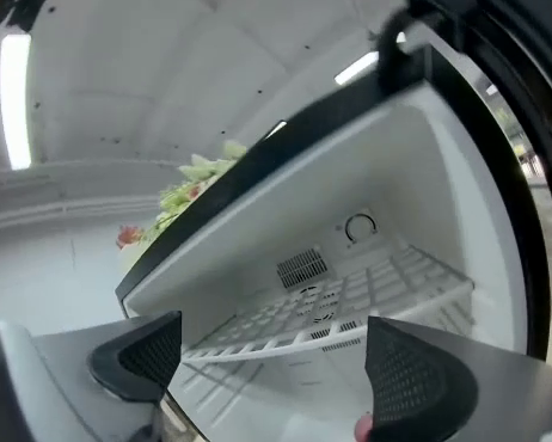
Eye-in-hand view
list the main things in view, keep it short open white cabinet, wire rack, vents, flowers, ceiling lights, gripper fingers
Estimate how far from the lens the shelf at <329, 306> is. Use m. 0.19
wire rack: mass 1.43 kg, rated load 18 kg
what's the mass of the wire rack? 1.43 kg
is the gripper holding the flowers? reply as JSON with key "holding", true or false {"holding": false}
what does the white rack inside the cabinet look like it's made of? It looks like white-coated metal wire.
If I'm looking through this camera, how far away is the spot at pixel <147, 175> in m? 3.01
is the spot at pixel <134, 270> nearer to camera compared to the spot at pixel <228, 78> yes
